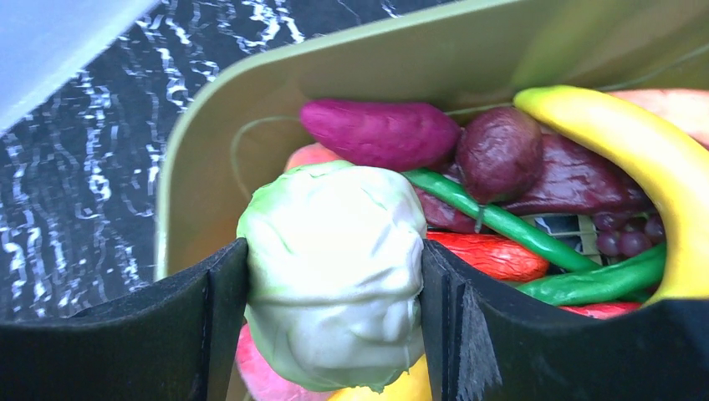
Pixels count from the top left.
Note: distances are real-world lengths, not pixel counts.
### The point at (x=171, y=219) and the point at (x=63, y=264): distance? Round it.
about 37 cm

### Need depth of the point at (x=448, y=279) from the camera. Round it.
about 11 cm

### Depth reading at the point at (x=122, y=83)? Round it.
about 48 cm

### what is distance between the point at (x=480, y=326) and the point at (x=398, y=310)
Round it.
about 4 cm

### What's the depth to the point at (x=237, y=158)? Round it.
about 26 cm

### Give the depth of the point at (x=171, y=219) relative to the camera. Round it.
about 22 cm

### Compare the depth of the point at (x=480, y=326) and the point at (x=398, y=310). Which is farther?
the point at (x=398, y=310)

